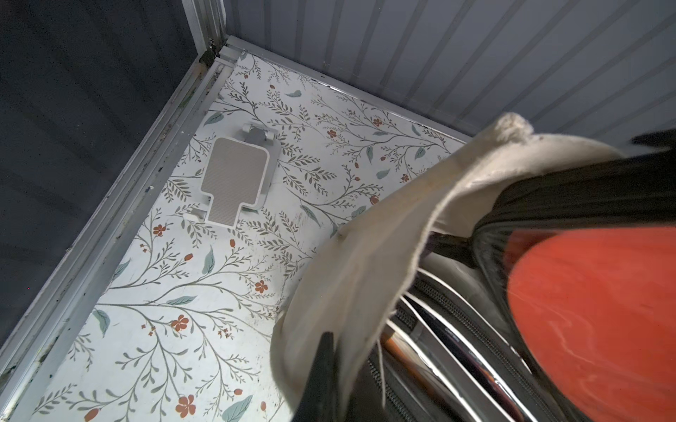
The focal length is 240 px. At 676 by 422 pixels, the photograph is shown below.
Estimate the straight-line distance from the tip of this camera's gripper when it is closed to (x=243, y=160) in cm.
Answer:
23.5

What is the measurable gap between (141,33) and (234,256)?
0.986 feet

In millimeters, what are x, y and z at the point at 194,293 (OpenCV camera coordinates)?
(-166, 91, 275)

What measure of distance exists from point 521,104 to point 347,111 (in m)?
0.32

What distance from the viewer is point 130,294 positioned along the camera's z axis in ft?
0.85

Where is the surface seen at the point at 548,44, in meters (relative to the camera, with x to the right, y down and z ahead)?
(0.310, -0.229, 0.348)

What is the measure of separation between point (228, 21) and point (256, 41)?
0.167 feet

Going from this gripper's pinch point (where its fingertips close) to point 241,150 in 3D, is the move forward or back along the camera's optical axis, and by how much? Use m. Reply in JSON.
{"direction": "forward", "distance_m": 0.182}

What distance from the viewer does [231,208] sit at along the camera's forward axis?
0.27 meters

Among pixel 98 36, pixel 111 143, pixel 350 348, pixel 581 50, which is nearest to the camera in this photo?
pixel 350 348

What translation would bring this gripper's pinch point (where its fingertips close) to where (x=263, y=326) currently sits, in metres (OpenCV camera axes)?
(-0.088, 0.079, 0.184)

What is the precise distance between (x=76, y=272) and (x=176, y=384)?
0.17 metres

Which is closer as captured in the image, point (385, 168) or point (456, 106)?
point (385, 168)

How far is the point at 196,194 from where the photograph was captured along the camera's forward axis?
0.31m

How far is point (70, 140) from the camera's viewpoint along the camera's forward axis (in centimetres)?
25.9

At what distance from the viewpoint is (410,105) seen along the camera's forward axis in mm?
488

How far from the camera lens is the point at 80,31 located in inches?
9.49

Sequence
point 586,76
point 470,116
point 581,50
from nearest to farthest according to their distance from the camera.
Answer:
point 581,50, point 586,76, point 470,116

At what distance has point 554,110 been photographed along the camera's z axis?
43.1 centimetres

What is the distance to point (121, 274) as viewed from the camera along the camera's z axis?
0.866 ft

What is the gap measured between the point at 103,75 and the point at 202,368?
0.33m

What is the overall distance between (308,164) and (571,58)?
0.42 metres

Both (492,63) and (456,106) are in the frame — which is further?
(456,106)

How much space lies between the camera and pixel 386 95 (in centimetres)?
48.2

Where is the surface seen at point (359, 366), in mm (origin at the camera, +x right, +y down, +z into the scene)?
(6, 43, 69)

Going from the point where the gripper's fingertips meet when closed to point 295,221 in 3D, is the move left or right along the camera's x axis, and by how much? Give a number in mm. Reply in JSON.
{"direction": "left", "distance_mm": 59}

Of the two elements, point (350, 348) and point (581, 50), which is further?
point (581, 50)
